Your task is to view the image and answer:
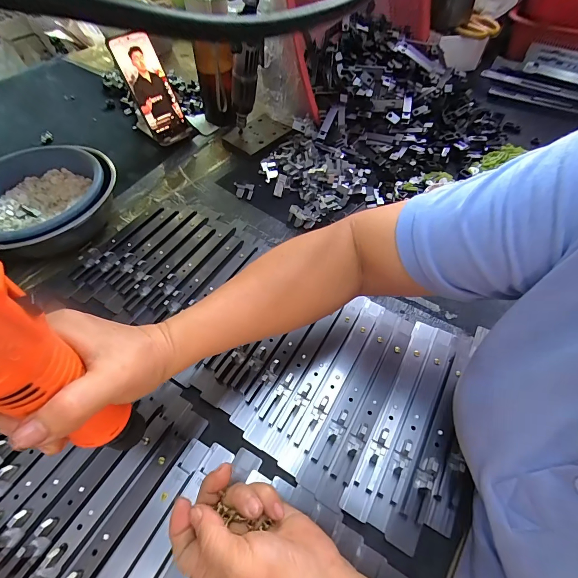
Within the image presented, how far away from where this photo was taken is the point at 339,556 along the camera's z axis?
0.212 meters

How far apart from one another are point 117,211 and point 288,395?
1.443 ft

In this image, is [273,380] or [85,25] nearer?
[273,380]

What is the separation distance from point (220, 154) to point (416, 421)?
1.941 ft

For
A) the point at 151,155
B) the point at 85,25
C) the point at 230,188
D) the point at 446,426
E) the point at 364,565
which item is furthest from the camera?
the point at 85,25

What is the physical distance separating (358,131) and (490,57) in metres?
0.487

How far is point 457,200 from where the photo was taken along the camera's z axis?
228 millimetres

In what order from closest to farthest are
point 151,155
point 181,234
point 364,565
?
point 364,565, point 181,234, point 151,155

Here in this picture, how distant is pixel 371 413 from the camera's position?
314 millimetres

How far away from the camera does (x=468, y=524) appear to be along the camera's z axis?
0.895 feet

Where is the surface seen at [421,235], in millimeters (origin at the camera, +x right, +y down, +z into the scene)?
(97, -40, 236)

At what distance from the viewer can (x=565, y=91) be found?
68.8 cm

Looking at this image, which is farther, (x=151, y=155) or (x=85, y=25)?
(x=85, y=25)

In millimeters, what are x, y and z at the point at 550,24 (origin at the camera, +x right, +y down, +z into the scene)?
(568, -577, 706)

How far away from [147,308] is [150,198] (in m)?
0.235

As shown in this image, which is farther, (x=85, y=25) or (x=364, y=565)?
(x=85, y=25)

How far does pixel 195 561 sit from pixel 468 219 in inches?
11.70

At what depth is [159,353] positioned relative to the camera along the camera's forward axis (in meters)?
0.211

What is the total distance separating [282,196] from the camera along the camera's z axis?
543mm

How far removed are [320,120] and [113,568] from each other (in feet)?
2.205

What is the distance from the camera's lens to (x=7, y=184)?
20.03 inches

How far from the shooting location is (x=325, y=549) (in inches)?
8.35

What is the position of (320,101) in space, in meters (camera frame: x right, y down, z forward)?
(0.064, -0.380, 0.653)
